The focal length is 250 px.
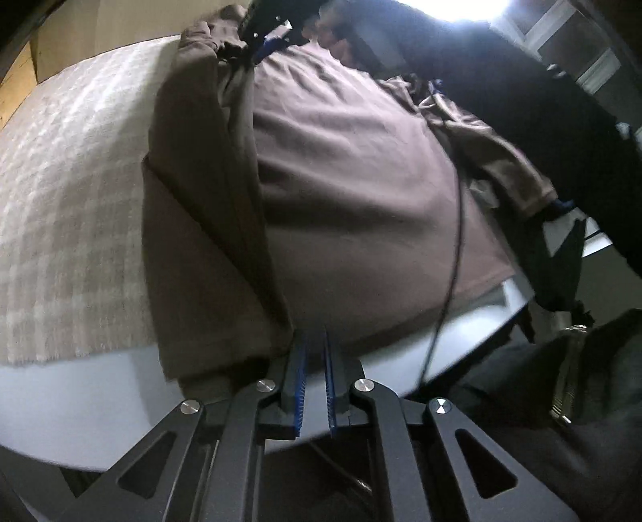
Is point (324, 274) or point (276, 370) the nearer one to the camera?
point (276, 370)

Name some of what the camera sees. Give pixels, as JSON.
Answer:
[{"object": "brown garment", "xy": [352, 193]}, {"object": "pale checked mat", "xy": [68, 209]}, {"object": "tabletop", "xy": [72, 406]}]

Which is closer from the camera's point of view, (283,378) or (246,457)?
(246,457)

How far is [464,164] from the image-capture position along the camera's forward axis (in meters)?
0.278

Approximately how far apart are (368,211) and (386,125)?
0.145 m

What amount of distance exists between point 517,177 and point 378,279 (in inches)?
9.82

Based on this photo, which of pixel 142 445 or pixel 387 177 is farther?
pixel 387 177

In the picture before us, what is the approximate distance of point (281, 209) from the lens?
0.164 m

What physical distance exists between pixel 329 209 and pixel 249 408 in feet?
0.461

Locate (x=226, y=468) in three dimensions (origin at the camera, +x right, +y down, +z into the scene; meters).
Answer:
(-0.022, 0.048, 0.042)

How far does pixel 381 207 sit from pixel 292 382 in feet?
0.498

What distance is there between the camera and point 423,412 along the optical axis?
0.216 feet

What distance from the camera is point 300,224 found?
0.546ft

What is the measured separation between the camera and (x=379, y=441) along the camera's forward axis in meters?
0.053

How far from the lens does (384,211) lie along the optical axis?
0.622 feet

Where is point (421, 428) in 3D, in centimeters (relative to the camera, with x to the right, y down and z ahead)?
(3.3, 5.0, 6.1)

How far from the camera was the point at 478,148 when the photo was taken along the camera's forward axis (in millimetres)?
250

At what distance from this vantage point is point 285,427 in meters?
0.064
